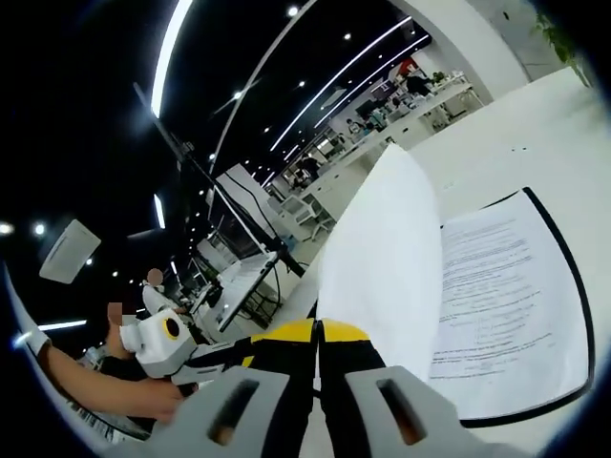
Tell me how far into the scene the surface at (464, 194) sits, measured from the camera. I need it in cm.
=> 32.4 cm
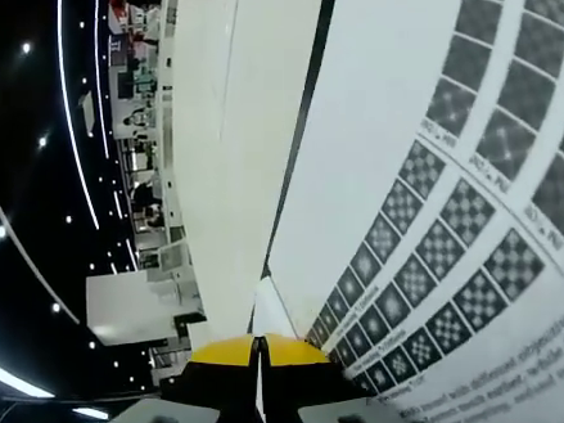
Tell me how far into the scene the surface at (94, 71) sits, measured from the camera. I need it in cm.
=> 438.2 cm
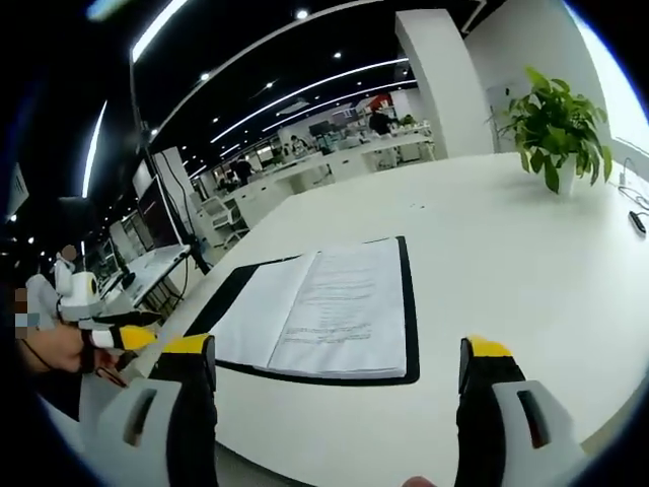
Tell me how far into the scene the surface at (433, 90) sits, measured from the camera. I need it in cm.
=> 186.1 cm
